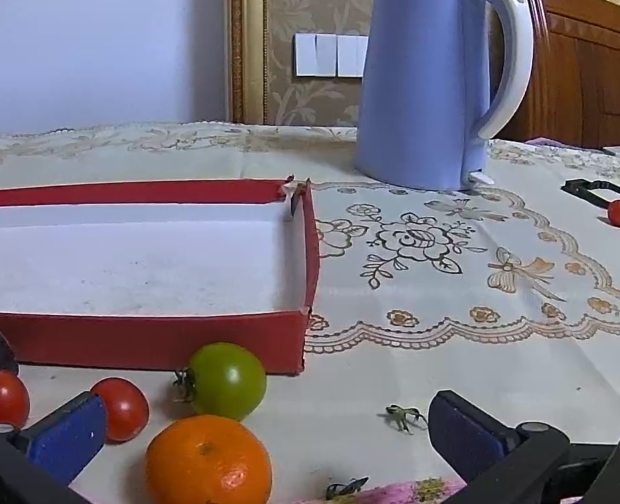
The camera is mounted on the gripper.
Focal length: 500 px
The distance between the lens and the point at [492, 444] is 9.3 centimetres.
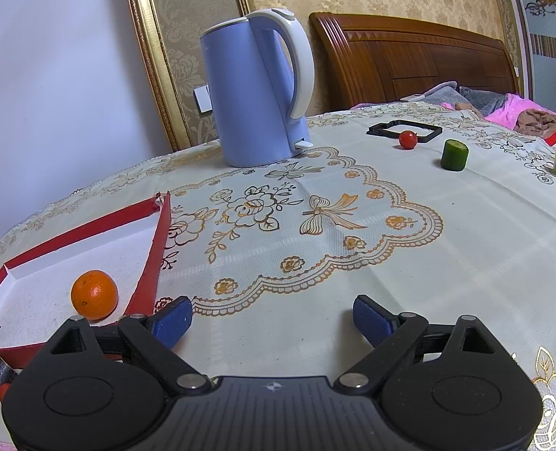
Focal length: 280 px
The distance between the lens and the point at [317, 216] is 25.6 centimetres.
